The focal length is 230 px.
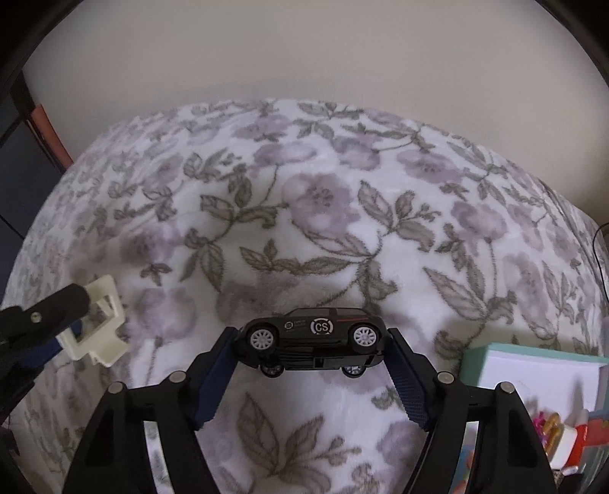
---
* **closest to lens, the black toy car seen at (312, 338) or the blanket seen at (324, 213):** black toy car
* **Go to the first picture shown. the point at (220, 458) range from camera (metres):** 0.109
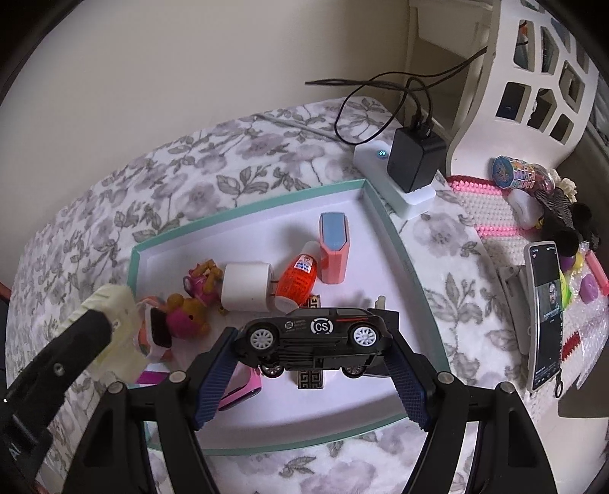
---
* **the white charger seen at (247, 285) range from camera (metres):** 0.198
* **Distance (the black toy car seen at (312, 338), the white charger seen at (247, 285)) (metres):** 0.116
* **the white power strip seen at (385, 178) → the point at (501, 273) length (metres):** 0.190
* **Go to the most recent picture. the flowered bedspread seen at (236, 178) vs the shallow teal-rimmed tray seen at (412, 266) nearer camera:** shallow teal-rimmed tray
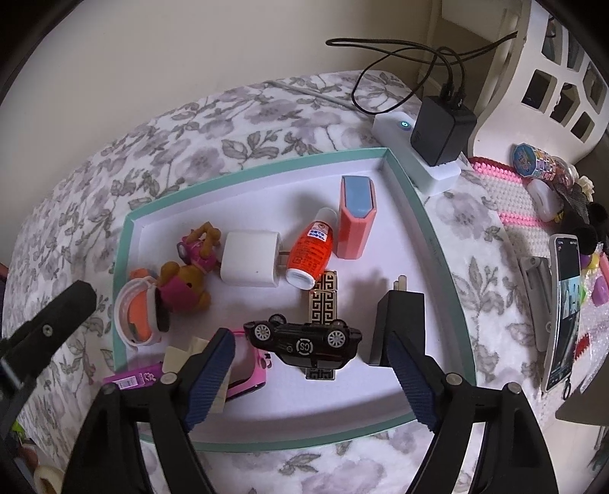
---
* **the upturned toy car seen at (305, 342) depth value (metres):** 0.138
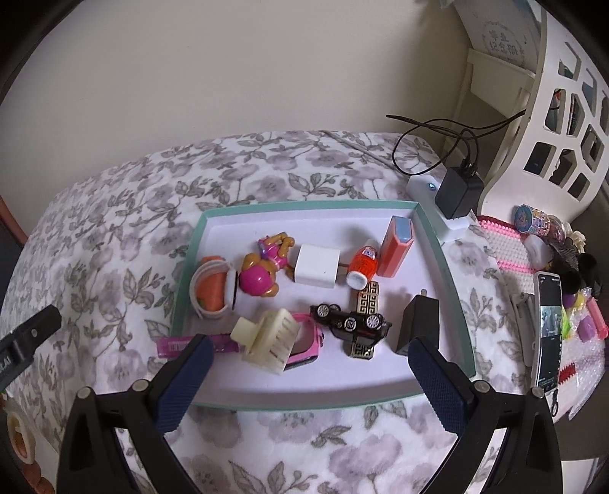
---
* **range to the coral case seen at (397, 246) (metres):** 0.205
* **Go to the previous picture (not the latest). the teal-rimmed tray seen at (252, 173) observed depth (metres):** 0.206
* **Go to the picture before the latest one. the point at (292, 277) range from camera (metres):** 0.159
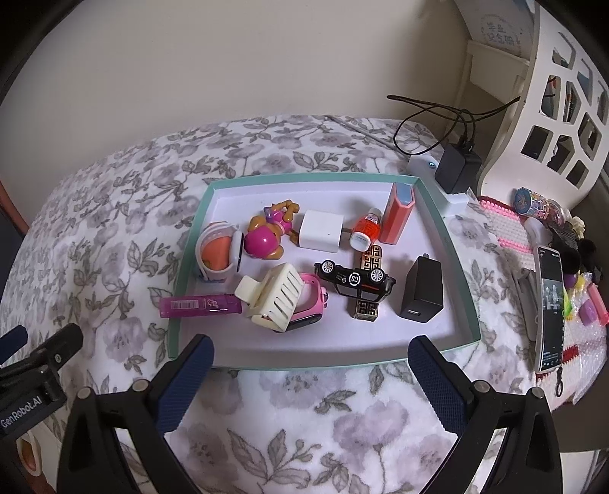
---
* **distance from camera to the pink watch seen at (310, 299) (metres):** 0.229
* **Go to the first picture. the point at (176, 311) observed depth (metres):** 0.156
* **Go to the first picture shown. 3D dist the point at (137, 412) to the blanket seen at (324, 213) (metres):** 0.179
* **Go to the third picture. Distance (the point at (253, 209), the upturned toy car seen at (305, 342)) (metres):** 0.141
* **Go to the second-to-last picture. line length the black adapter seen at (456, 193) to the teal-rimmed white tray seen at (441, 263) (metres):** 0.093
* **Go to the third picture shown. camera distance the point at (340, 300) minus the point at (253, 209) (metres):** -0.035
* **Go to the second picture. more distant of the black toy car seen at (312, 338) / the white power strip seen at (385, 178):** white power strip
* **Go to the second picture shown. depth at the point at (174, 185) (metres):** 0.310
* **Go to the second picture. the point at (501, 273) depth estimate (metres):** 0.219
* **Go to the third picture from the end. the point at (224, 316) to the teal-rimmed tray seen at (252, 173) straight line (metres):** 0.134
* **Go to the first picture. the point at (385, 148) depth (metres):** 0.225
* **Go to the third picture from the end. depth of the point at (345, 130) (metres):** 0.255
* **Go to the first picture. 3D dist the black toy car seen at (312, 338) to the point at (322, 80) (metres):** 0.346
